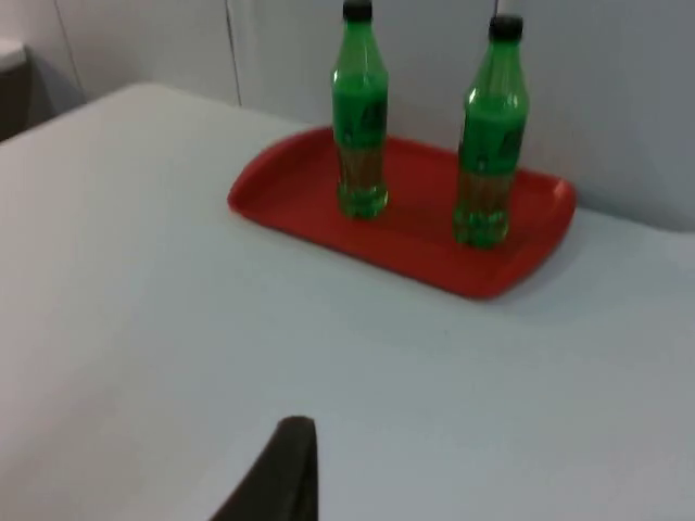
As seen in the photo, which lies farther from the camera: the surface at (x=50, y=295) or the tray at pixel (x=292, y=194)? tray at pixel (x=292, y=194)
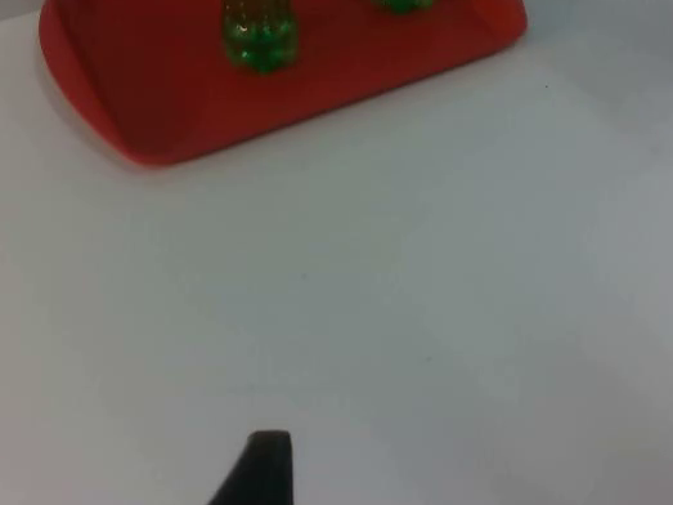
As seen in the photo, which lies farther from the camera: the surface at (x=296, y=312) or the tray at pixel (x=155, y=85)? tray at pixel (x=155, y=85)
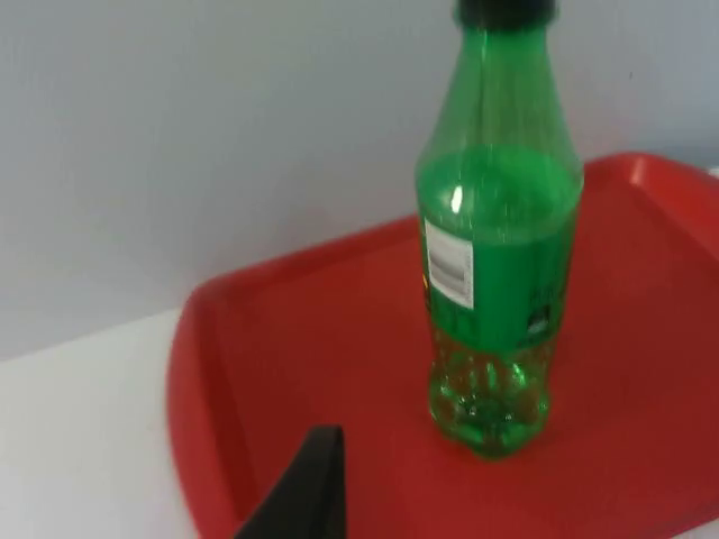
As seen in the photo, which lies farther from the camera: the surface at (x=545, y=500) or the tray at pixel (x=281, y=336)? tray at pixel (x=281, y=336)
